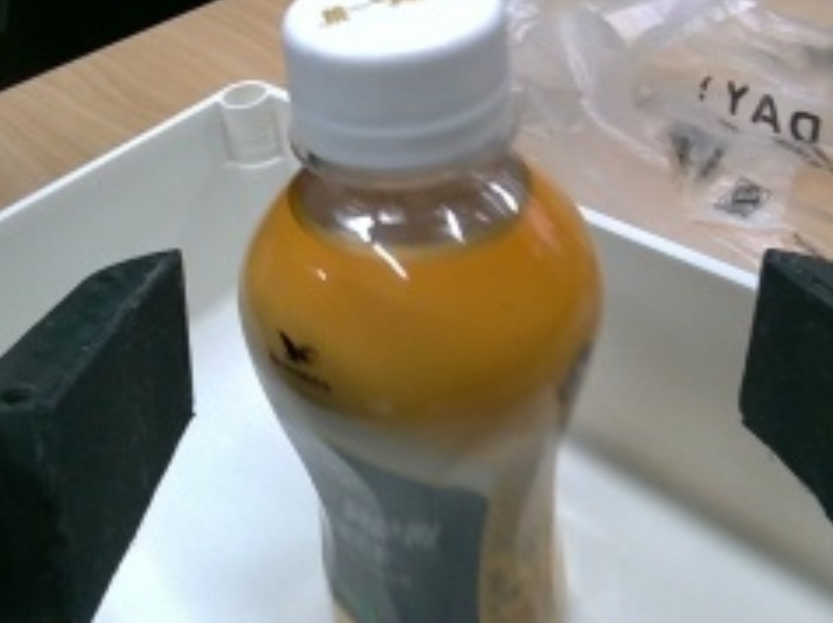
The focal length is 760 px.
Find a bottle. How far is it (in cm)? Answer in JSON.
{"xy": [421, 295], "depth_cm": 10.4}
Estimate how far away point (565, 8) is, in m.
0.304
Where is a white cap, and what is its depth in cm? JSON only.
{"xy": [393, 29], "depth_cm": 9.5}
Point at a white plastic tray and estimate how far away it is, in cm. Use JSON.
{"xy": [719, 575], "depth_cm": 19.7}
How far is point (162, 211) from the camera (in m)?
0.263
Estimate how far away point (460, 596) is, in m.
0.144
